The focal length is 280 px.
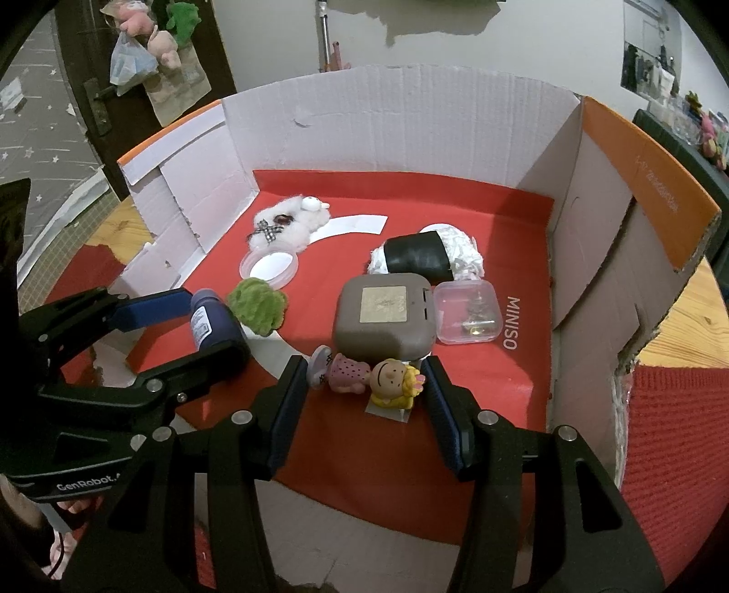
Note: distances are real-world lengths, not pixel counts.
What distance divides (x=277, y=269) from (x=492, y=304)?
12.9 cm

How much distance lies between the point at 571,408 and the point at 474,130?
16.4 centimetres

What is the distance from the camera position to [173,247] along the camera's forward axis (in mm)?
185

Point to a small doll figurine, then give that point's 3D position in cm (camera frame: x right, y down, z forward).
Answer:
[368, 373], at (0.2, 3.5, 11.6)

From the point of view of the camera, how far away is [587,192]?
0.357ft

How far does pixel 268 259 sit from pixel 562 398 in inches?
7.44

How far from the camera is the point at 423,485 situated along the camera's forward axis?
9.3cm

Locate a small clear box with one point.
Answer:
(466,309)

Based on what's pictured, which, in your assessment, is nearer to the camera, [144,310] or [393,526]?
[393,526]

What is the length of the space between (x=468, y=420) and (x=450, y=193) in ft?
0.527

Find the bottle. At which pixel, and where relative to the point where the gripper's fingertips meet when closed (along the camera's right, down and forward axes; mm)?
[211, 319], offset (-79, -22, -2)

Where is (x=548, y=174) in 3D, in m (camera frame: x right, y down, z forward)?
(0.120, -0.076, 0.140)

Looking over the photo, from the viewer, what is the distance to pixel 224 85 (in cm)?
101.8

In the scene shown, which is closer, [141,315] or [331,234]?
[141,315]

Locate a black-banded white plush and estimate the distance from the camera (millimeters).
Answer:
(422,256), 151 millimeters

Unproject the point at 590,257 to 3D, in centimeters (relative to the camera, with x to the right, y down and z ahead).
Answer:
(11.0, -1.7, 10.3)

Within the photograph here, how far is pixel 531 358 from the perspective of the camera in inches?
4.72

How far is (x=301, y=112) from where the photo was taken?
179 mm

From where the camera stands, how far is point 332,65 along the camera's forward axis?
0.847 m

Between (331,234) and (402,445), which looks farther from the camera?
(331,234)

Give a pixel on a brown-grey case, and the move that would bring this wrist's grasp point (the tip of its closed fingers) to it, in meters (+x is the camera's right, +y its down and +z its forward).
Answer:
(382, 314), offset (0.008, -0.026, 0.002)

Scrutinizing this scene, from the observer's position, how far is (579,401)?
0.273 ft
